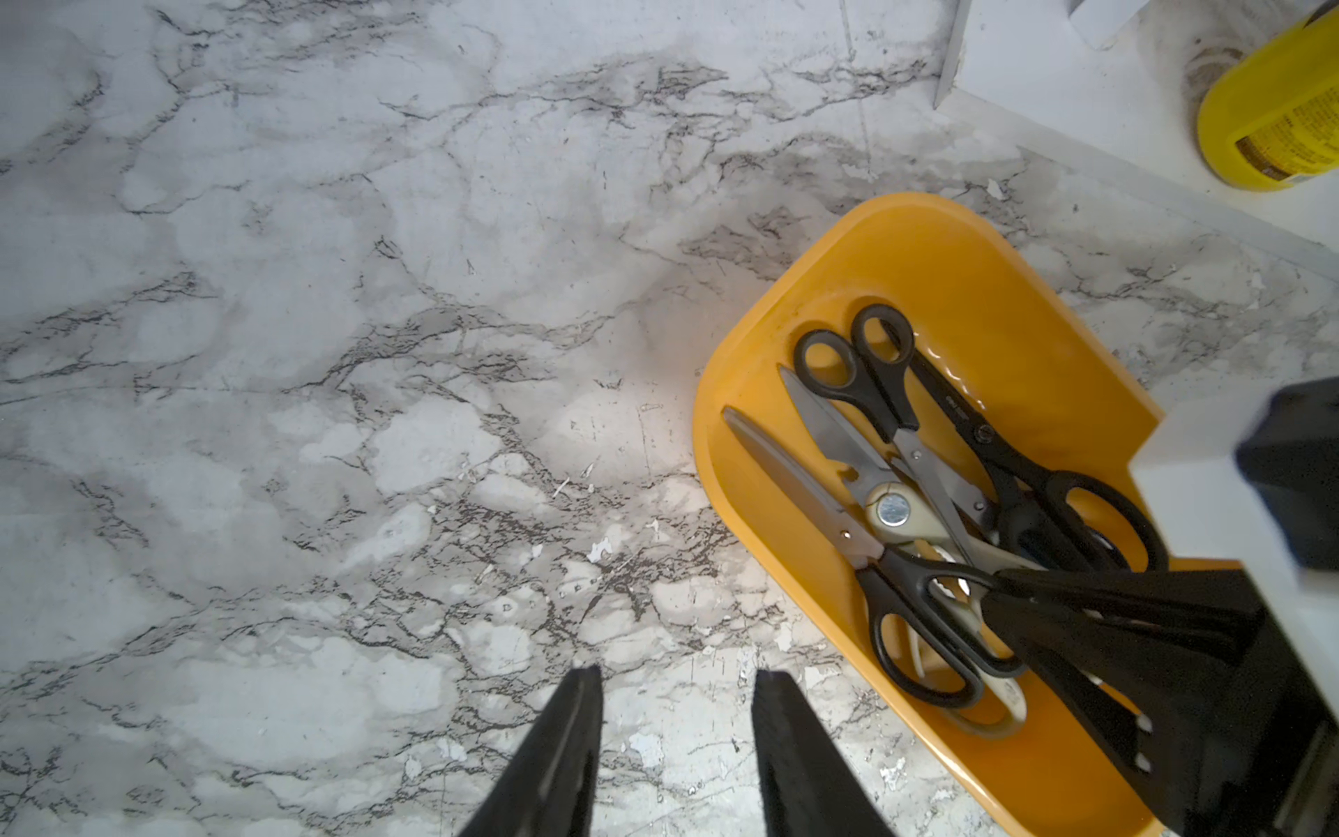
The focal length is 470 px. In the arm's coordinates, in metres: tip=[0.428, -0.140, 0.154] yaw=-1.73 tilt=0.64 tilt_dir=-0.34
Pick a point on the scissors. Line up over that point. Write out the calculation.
Scissors: pixel (899, 579)
Going straight down, the gripper lands at: (639, 585)
Gap right in the image ≈ 0.119 m
Gap up in the image ≈ 0.003 m
Image right, in the arm's axes = (cos(yaw), sin(yaw)) = (cos(-1.73), sin(-1.73)) = (-0.159, -0.987)
Image up, in the arm's axes = (-sin(yaw), cos(yaw)) = (0.987, -0.159)
Move = gap right × image right + gap up × image up = 0.119 × (-0.159, -0.987) + 0.003 × (0.987, -0.159) = (-0.016, -0.118) m
Target = tip + move = (0.428, -0.140) + (-0.016, -0.118) = (0.412, -0.258) m
Distance to move = √((-0.016)² + (-0.118)²) = 0.119 m
Lined up to begin with (within 0.02 m)? 0.119 ≥ 0.02, so no
